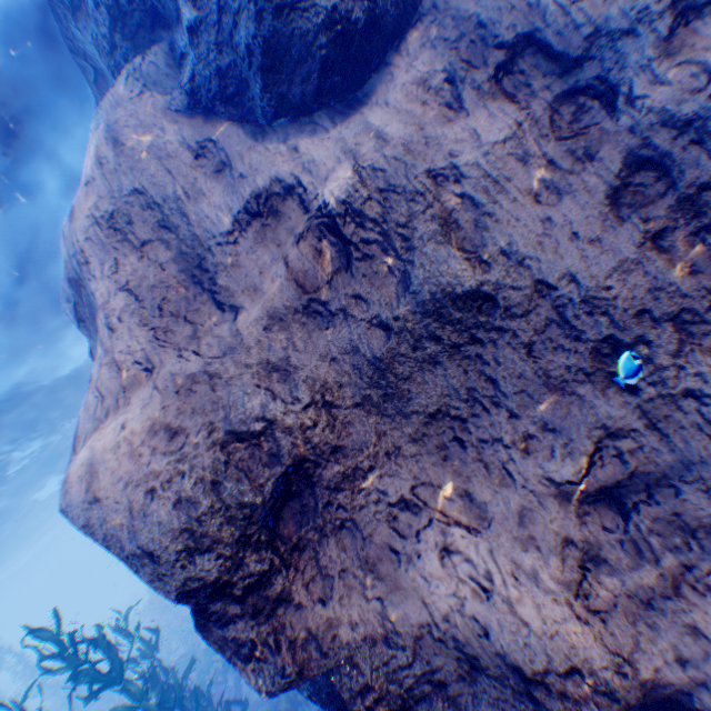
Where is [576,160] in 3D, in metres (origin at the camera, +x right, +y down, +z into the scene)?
(1.96, -1.73, 3.16)

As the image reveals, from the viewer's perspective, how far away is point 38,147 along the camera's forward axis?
6711mm

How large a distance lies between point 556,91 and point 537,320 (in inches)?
85.7

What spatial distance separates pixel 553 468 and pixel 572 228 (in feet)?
6.94

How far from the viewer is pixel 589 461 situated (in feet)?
10.1

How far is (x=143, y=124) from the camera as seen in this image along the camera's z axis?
14.7 ft

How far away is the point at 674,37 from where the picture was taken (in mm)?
2781

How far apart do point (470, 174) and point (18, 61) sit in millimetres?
7204

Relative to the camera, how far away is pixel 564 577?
2.83 m

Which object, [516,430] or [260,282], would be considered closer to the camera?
[516,430]

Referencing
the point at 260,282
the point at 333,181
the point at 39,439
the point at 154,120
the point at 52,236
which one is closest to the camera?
the point at 333,181

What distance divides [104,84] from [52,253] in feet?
16.4

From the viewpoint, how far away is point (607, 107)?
309cm

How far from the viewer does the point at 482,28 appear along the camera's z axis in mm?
3422

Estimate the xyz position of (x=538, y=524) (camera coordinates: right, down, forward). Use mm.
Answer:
(1567, 1453, 3049)

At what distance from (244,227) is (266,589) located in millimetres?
3500

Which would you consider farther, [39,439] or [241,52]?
[39,439]

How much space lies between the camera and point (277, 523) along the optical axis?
10.4 ft

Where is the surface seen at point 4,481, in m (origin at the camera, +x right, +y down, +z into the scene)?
(-18.10, 6.51, 18.36)

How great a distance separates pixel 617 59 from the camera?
9.95 feet

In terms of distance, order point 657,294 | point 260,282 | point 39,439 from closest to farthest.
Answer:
point 657,294 < point 260,282 < point 39,439

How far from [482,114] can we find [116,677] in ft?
33.5

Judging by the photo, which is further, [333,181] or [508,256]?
[333,181]
